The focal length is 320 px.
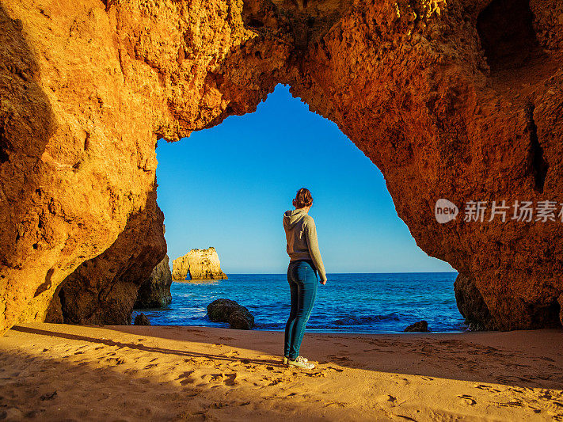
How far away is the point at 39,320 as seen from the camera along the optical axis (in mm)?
5989

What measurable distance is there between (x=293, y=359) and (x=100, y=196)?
4.45 metres

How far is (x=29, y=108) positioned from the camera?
4.86 meters

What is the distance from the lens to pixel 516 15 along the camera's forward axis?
8.03 metres

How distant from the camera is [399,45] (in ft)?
23.5

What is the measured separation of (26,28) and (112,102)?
1.54 metres

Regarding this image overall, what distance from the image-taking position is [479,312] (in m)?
10.2

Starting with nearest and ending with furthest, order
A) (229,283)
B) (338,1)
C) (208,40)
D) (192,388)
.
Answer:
(192,388) → (208,40) → (338,1) → (229,283)

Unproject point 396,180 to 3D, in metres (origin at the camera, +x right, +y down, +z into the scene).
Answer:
(3.09, -0.83, 8.52)

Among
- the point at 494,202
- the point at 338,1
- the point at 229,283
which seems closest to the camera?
the point at 494,202

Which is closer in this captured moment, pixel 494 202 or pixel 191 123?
pixel 494 202

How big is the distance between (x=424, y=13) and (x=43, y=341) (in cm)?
910

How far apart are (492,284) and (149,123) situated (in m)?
8.25

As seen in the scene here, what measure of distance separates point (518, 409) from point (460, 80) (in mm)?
6216

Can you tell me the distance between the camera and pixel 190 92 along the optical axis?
26.1ft

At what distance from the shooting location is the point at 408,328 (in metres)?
9.72

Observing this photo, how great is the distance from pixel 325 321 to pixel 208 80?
9.73 m

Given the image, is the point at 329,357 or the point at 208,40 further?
the point at 208,40

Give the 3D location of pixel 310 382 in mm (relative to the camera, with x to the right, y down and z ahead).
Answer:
(284, 1675, 3148)

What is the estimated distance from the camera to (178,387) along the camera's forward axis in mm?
2902

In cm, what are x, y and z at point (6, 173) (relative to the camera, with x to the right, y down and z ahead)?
(-380, -52, 462)

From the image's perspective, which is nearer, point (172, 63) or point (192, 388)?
point (192, 388)

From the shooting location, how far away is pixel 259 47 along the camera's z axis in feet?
27.3
